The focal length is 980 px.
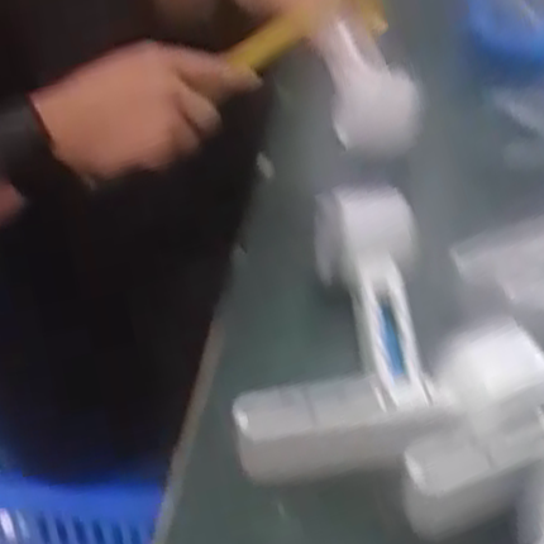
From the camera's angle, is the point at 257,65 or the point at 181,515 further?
the point at 257,65

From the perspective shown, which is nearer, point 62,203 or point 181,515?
point 181,515

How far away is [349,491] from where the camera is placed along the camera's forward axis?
480 millimetres

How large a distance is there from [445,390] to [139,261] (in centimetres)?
30.4

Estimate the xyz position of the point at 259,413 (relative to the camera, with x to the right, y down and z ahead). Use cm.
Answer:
(-0.6, 7.1, 48.6)

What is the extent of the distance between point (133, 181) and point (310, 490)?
0.893ft

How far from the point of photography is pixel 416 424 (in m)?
0.479

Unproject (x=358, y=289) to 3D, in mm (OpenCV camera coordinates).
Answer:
(49, 10, 563)

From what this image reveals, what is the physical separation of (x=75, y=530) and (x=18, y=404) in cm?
13.6

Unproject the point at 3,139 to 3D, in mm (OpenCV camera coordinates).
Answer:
(-162, -80, 588)

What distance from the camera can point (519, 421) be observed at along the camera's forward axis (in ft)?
1.542

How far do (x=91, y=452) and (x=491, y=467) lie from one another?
55.7 centimetres

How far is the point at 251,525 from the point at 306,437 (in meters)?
0.052

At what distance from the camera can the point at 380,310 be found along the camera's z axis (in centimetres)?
53.9

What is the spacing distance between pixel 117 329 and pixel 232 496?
328mm

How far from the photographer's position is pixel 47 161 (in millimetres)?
620

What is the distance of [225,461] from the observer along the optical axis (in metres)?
0.489

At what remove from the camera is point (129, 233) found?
0.702m

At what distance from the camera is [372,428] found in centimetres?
49.1

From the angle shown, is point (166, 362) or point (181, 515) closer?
point (181, 515)

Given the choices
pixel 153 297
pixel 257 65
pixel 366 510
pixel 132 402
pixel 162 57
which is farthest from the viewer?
pixel 132 402

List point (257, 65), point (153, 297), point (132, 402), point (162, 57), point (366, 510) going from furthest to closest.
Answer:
point (132, 402), point (153, 297), point (257, 65), point (162, 57), point (366, 510)

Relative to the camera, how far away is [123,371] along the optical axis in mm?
842
